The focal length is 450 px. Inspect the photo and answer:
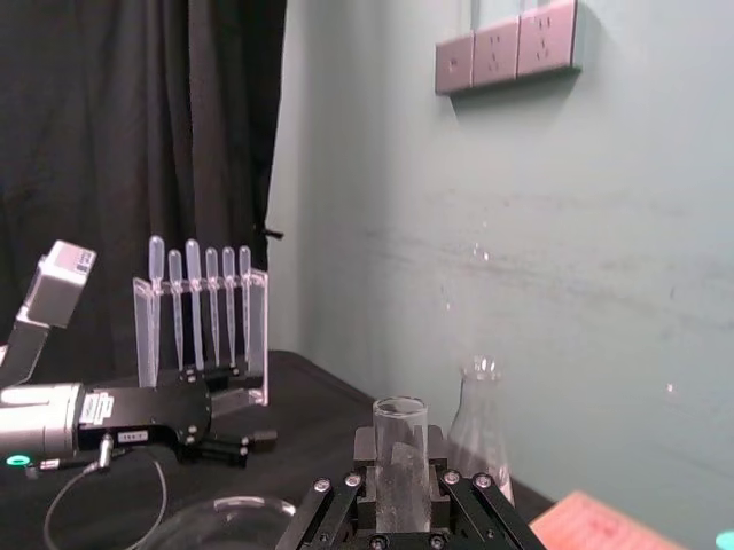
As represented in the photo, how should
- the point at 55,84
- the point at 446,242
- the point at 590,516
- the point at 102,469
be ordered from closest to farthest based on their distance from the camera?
the point at 102,469
the point at 590,516
the point at 446,242
the point at 55,84

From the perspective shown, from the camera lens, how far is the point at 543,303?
75.8 cm

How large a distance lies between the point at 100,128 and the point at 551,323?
109.2 cm

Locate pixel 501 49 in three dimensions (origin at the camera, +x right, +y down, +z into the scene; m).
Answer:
(0.211, -0.377, 0.725)

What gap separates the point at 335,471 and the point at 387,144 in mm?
740

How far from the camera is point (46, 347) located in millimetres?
1121

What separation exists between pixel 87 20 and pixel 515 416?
4.120ft

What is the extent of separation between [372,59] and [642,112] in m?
0.624

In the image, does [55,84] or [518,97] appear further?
[55,84]

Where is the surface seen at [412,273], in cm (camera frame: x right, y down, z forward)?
(9.0, -2.0, 100.0)

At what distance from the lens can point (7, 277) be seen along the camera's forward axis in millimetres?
1048

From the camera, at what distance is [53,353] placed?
3.698 ft

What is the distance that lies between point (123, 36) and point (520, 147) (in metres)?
0.932

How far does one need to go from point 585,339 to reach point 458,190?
359mm

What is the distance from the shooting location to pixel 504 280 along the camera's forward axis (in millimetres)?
814

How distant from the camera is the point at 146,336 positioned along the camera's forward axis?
21.46 inches

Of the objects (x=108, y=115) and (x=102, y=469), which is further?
(x=108, y=115)

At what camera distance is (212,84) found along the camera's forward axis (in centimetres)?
91.0

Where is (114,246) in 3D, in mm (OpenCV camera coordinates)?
(-641, -88, 1117)

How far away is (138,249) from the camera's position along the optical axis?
1.107m

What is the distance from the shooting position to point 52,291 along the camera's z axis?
0.278m

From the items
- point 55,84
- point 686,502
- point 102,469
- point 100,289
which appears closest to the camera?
point 102,469
